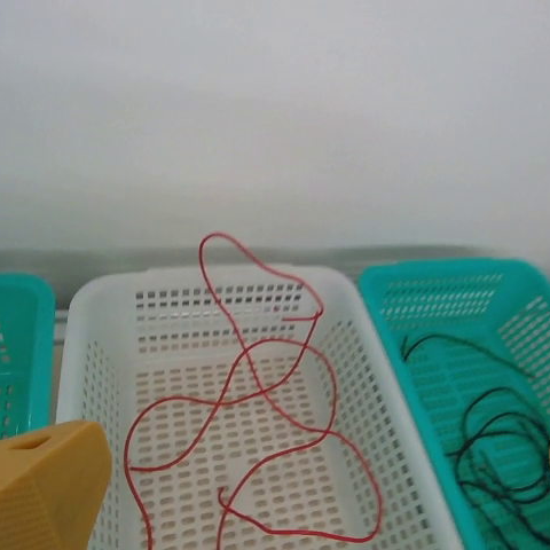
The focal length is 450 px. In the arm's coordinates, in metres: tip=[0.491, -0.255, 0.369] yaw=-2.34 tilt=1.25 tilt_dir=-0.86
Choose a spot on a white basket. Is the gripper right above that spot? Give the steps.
White basket: at (149, 337)
Spot straight below the gripper: below the picture
Offset right in the picture ~ -0.095 m
Offset up in the picture ~ 0.223 m
Picture right, in the arm's axes = (cos(yaw), sin(yaw)) = (cos(-2.34), sin(-2.34)) = (-0.696, -0.718)
Picture up, in the arm's axes = (-sin(yaw), cos(yaw)) = (0.718, -0.696)
Move = offset right * picture right + offset up * picture up = -0.095 * (-0.696, -0.718) + 0.223 * (0.718, -0.696) = (0.226, -0.087) m
New position = tip + move = (0.491, -0.255) + (0.226, -0.087) = (0.717, -0.342) m
Distance to move = sqrt(0.226**2 + (-0.087)**2) = 0.242 m
Lined up (within 0.02 m)? 0.242 >= 0.02, so no
